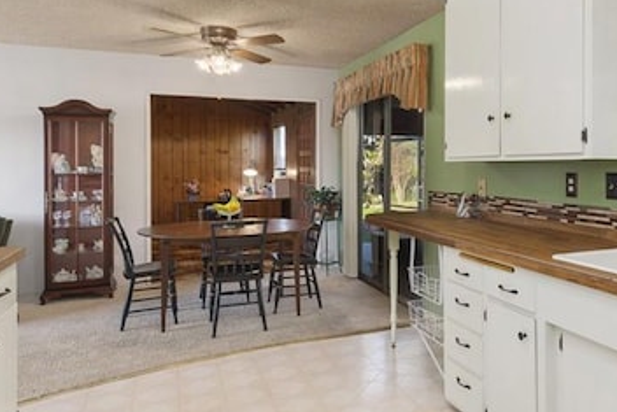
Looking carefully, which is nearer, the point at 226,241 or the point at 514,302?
the point at 514,302

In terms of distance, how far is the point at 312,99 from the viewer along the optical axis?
5927mm

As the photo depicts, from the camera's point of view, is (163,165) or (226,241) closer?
(226,241)

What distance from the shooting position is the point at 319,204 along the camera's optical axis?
582 centimetres

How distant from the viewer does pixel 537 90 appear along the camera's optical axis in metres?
2.17

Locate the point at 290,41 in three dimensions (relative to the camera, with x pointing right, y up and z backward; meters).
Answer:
(-0.14, 1.52, -4.68)

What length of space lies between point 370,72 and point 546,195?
8.16 feet

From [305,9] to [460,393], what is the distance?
2.79 m

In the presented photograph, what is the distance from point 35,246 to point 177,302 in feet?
5.22

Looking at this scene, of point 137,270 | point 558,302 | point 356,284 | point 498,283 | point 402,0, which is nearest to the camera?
point 558,302

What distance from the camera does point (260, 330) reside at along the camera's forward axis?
3920mm

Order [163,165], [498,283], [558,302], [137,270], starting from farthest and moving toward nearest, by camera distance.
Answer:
[163,165]
[137,270]
[498,283]
[558,302]

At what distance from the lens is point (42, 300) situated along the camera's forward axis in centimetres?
504

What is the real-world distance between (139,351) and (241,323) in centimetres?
75

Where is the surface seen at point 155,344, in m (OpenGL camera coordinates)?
(-0.99, -0.92, -3.75)

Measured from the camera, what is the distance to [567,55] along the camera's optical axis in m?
1.97

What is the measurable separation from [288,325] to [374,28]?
247 centimetres

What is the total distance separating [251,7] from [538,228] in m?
2.55

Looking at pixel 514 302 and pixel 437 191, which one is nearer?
pixel 514 302

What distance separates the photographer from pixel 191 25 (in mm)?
4212

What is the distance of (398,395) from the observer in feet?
8.96

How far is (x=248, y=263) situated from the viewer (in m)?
4.17

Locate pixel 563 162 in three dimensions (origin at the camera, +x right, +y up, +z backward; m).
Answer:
(1.30, 0.22, -2.41)
